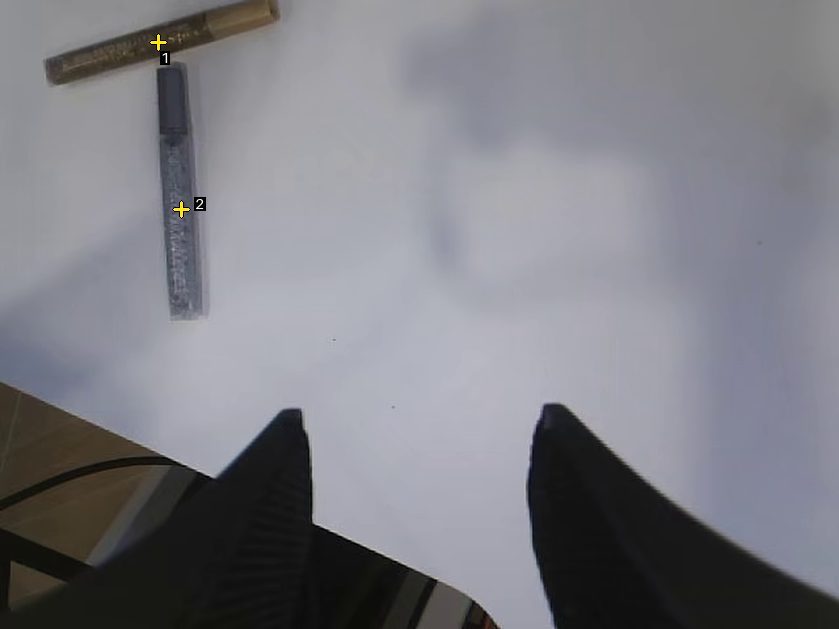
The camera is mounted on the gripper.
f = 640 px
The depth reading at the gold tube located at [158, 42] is 32.9cm.
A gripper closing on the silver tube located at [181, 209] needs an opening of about 1.7cm.
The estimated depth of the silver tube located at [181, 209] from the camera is 34.0cm.
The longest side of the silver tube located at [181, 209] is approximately 13.3cm.
